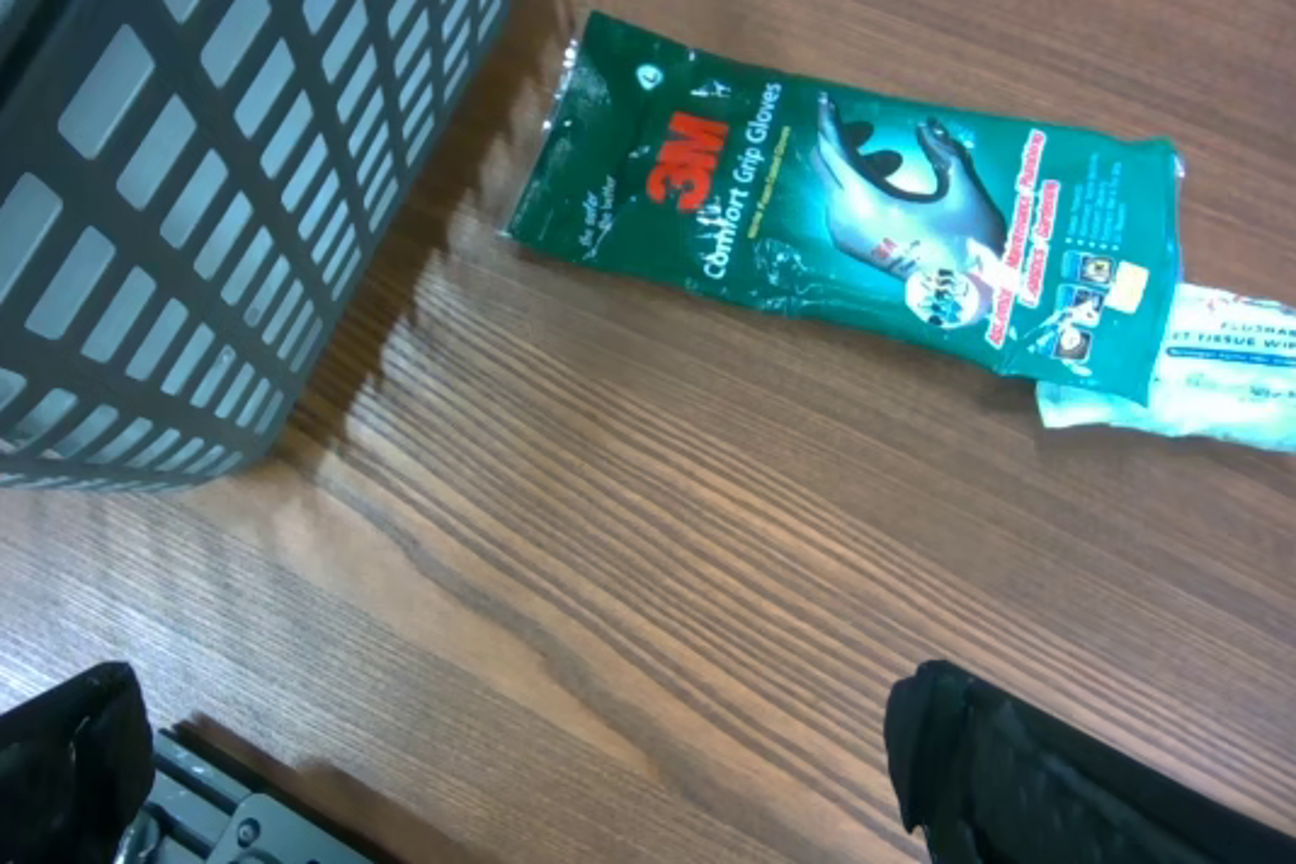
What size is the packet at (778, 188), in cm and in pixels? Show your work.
True size ≈ 30.1 cm
Edge pixels: (546, 136), (1178, 278)
Size in the image = √((1178 - 546)² + (278 - 136)²) = 648 px
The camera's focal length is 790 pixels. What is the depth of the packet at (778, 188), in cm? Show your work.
Depth = focal length × true size / size in the image = 790 × 30.1 / 648 = 36.7 cm
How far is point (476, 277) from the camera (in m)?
0.401
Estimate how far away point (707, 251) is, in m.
0.382
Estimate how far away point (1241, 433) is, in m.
0.343
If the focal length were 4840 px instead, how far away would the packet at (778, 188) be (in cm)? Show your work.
Depth = focal length × true size / size in the image = 4840 × 30.1 / 648 = 224.8 cm
